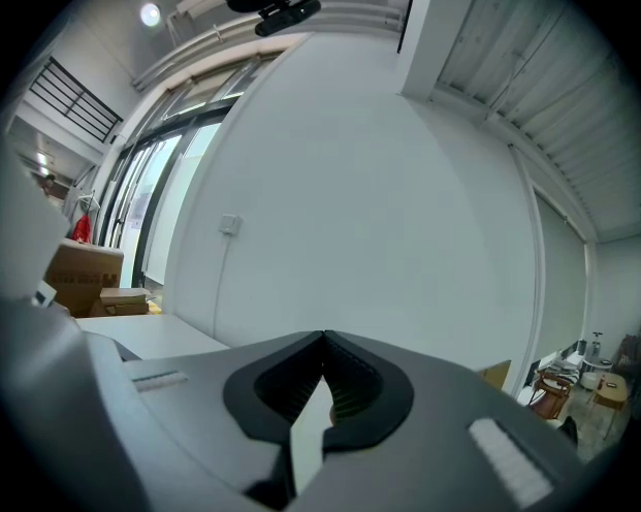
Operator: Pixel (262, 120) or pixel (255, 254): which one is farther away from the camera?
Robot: Pixel (262, 120).
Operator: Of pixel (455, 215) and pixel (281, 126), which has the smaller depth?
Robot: Pixel (455, 215).
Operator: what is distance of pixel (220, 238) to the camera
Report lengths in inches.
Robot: 25.8 inches.
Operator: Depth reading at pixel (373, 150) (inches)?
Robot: 25.6 inches.
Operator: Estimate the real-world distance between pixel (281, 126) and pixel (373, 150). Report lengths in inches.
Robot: 20.7 inches.
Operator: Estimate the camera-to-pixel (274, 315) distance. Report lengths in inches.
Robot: 23.2 inches.
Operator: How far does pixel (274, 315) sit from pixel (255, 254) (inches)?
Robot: 10.3 inches.
